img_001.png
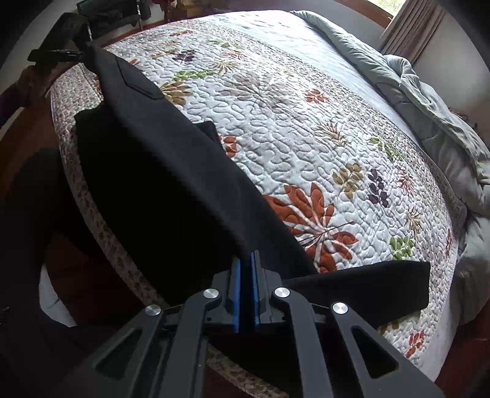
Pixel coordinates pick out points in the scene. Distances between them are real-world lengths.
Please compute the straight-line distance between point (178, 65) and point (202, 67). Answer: Approx. 0.069 m.
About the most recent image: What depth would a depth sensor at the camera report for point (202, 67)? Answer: Approx. 0.383 m.
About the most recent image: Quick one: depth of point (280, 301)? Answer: Approx. 0.069 m.
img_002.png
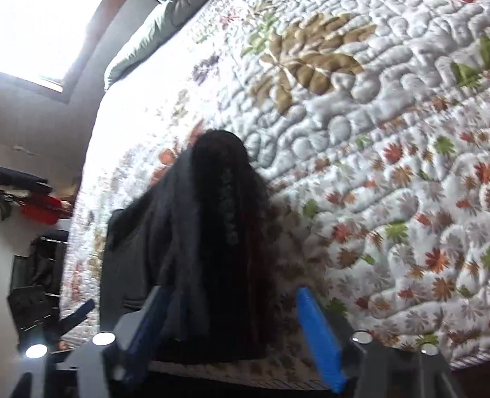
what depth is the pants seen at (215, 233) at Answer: Approx. 0.169 m.
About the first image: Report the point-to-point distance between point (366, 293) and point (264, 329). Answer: Approx. 0.144 m.
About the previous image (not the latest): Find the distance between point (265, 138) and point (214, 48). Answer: Approx. 0.428 m.
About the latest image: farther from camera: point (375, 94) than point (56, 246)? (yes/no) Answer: No.
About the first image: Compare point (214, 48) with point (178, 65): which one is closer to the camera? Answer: Point (178, 65).
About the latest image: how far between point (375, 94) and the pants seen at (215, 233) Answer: Approx. 0.154 m.
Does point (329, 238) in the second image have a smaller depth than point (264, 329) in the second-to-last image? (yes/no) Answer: No.
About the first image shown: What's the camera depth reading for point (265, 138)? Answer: Approx. 0.314 m.
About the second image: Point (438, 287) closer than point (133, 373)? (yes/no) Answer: No.
